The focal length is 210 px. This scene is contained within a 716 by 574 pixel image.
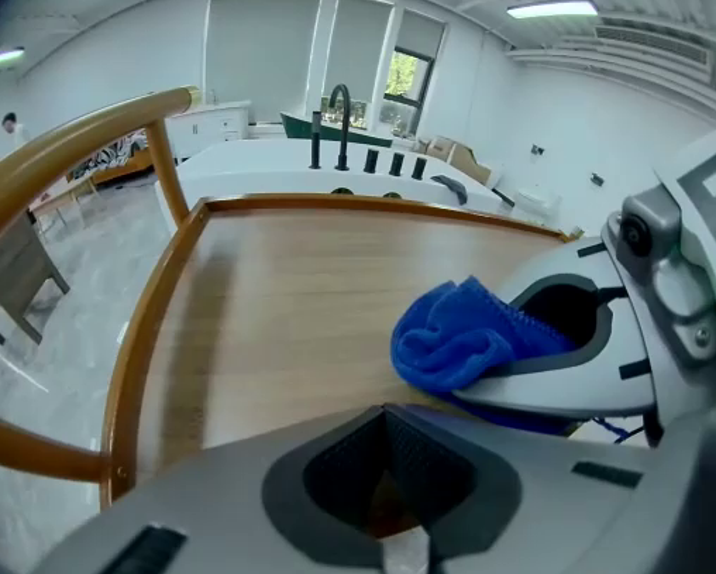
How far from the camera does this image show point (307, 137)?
6.332ft

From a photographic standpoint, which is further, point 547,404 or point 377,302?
point 377,302

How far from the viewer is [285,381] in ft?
0.395

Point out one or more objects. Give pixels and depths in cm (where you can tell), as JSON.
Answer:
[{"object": "cloth", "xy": [463, 336], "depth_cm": 9.4}, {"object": "desk", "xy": [300, 306], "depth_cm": 15.9}, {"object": "white counter", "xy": [354, 171], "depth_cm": 74.7}, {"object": "curved rail", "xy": [59, 134]}]

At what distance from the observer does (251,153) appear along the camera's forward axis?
2.803ft

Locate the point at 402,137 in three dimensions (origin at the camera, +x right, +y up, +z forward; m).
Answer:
(0.724, 2.658, 3.325)

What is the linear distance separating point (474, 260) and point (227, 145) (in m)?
1.354

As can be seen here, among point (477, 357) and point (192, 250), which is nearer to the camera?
point (477, 357)

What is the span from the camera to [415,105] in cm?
303.6

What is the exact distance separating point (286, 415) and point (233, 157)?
1.066 metres

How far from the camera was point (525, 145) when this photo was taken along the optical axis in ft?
8.576

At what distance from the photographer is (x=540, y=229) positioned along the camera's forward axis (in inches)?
12.91

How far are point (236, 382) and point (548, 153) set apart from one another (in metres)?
4.208

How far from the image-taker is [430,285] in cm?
19.1

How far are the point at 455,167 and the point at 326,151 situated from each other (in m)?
2.379

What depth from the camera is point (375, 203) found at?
0.259 metres

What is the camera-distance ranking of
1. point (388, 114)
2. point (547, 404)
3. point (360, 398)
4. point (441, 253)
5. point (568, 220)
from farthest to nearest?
point (388, 114) > point (568, 220) > point (441, 253) > point (360, 398) > point (547, 404)

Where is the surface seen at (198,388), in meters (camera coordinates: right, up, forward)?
(-0.099, -0.060, 0.108)
